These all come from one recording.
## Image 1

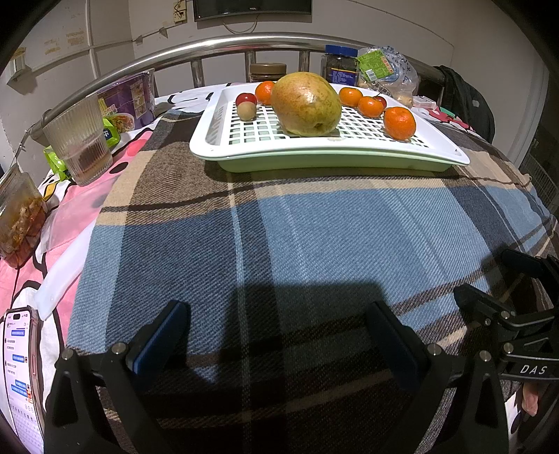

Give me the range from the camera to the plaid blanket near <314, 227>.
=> 14.6 cm
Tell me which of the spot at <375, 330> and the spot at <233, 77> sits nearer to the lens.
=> the spot at <375, 330>
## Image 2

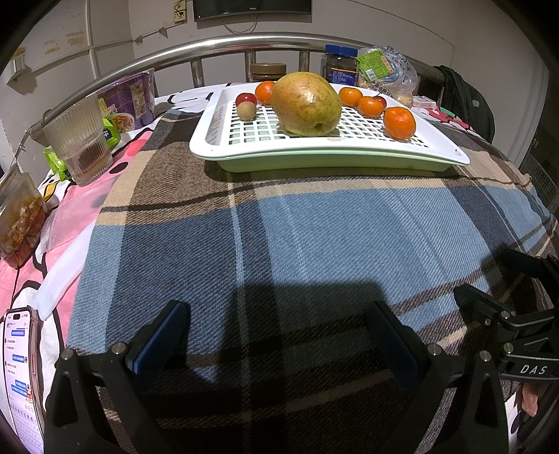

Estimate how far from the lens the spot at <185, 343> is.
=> 9.7 cm
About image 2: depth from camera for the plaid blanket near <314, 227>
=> 14.6 cm
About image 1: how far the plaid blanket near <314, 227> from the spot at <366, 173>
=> 9.1 cm
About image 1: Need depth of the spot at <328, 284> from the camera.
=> 12.0 cm
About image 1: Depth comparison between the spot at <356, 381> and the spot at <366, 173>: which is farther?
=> the spot at <366, 173>
